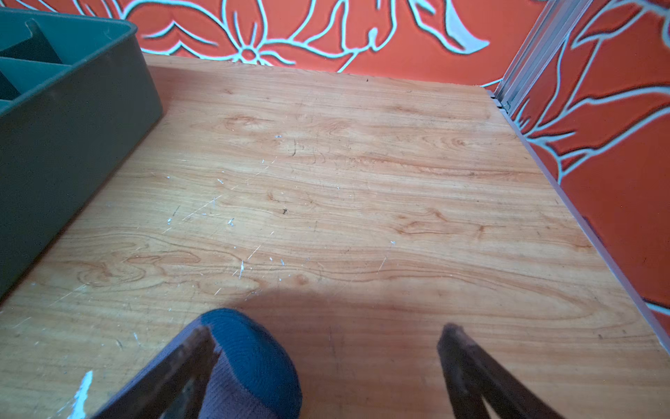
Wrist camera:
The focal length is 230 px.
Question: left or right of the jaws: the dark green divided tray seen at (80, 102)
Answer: left

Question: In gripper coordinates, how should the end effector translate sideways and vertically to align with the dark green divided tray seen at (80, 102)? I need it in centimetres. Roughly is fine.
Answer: left: 19; up: 7

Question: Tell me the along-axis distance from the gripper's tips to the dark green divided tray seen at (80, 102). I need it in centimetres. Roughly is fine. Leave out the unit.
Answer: 14

